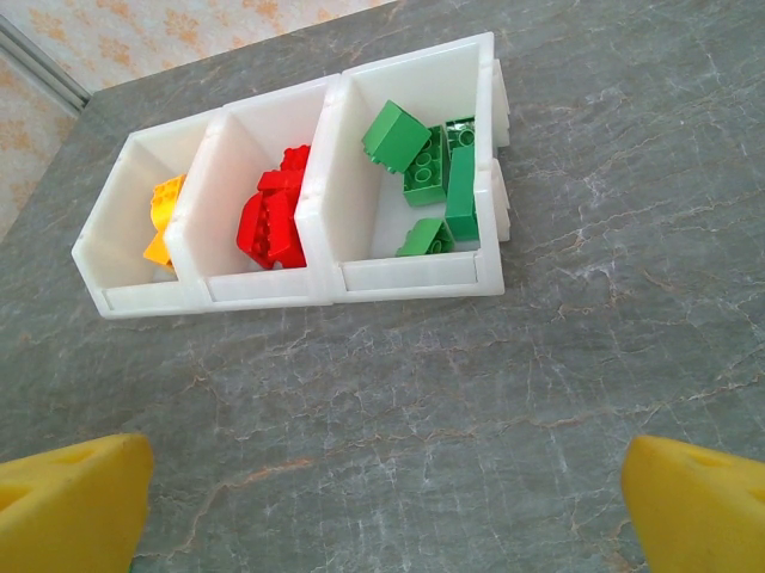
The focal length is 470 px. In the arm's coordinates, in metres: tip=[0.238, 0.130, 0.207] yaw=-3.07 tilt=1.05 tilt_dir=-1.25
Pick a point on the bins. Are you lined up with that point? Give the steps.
Bins: pixel (412, 277)
Where the gripper would land if lowered straight down: (536, 523)
Error right in the image: about -0.048 m
Error up in the image: about 0.142 m
Image right, in the arm's axes = (cos(yaw), sin(yaw)) = (cos(-3.07), sin(-3.07)) = (-0.997, -0.072)
Image up, in the arm's axes = (-sin(yaw), cos(yaw)) = (0.072, -0.997)
Move = error right * image right + error up * image up = -0.048 * (-0.997, -0.072) + 0.142 * (0.072, -0.997) = (0.058, -0.138) m
New position = tip + move = (0.238, 0.130) + (0.058, -0.138) = (0.296, -0.008) m
Length of the move = sqrt(0.058^2 + (-0.138)^2) = 0.150 m
Lined up (within 0.02 m)? 0.150 >= 0.02, so no
